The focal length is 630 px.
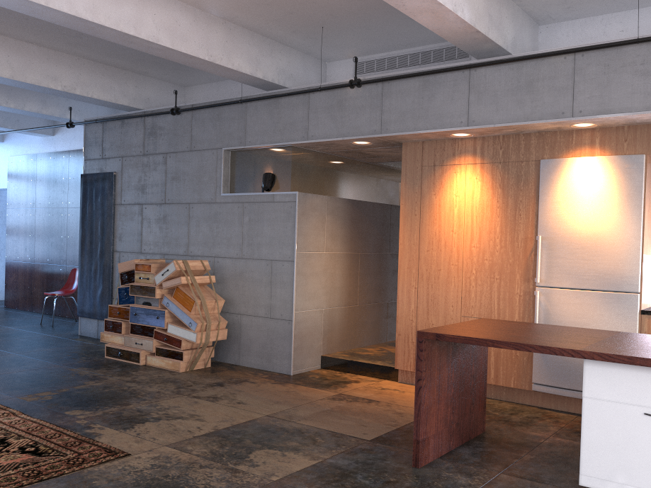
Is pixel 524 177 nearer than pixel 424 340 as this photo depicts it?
No

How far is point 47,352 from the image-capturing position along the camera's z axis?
8478 mm

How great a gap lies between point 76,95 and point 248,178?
9.38 ft

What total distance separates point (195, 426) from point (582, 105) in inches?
169

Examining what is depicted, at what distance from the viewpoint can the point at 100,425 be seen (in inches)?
207

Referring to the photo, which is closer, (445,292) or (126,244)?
(445,292)

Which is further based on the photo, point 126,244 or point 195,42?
point 126,244

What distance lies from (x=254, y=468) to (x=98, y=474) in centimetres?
100

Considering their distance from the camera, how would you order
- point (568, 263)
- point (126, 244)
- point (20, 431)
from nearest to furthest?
point (20, 431)
point (568, 263)
point (126, 244)

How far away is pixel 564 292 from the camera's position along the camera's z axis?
584 centimetres

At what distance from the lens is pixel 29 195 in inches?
512

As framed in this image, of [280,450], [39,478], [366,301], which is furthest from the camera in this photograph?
[366,301]

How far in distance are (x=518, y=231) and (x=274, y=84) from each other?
138 inches

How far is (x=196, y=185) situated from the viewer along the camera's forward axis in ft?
27.6

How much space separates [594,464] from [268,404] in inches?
125

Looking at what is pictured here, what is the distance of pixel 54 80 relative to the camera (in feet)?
27.9

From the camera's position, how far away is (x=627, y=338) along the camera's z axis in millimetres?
4193

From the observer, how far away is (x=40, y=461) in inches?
171

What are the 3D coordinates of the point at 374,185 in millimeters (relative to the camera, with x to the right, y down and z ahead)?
(702, -831, 8973)

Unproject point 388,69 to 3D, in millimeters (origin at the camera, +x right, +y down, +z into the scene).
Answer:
(808, -2231, 8040)

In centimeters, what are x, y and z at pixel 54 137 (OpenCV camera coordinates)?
(-524, -207, 1253)

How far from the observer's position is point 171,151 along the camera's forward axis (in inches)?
344

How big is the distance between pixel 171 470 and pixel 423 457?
1.73m
